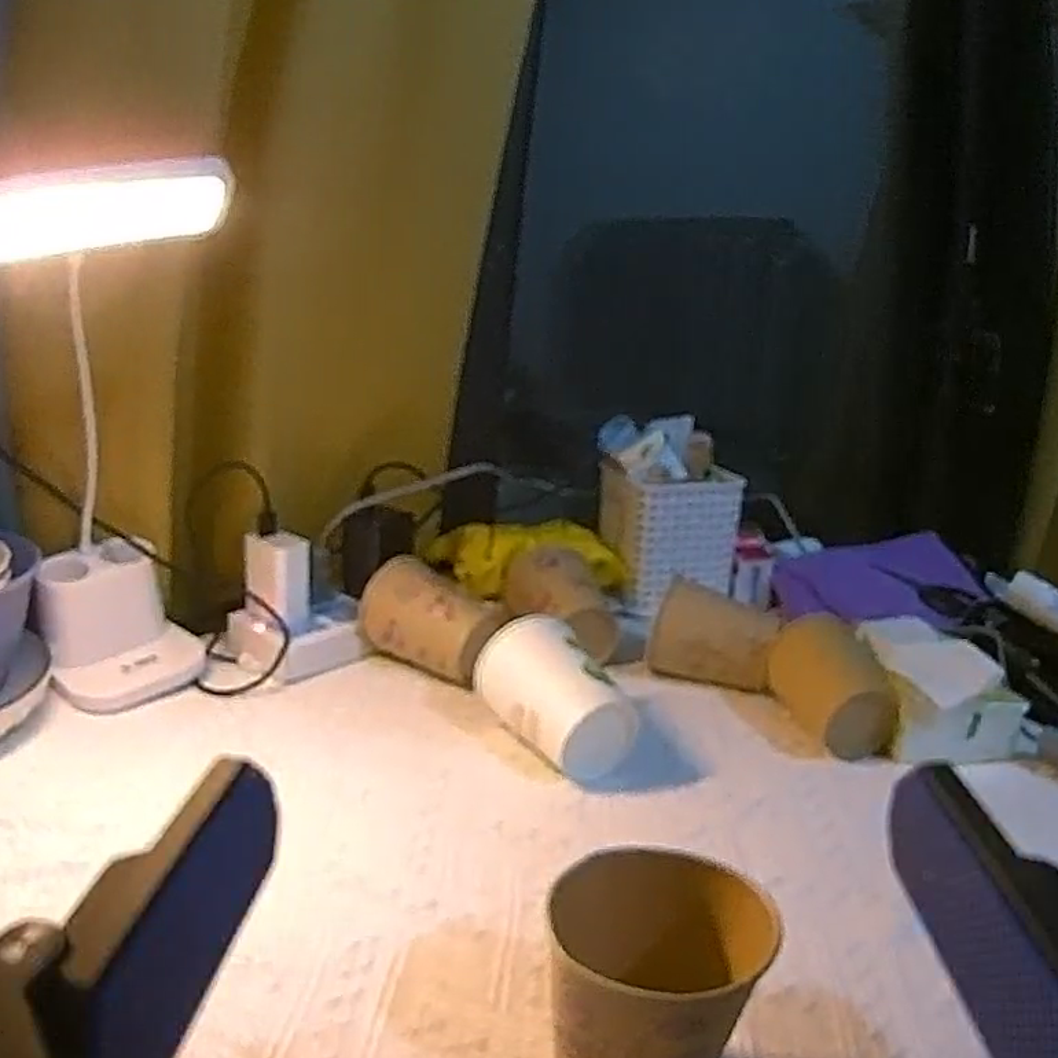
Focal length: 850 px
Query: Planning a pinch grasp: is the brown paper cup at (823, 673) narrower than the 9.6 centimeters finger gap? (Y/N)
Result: Y
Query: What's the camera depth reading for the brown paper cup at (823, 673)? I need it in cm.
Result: ~49.7 centimeters
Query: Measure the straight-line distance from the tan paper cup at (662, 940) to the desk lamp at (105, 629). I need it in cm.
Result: ~40.2 centimeters
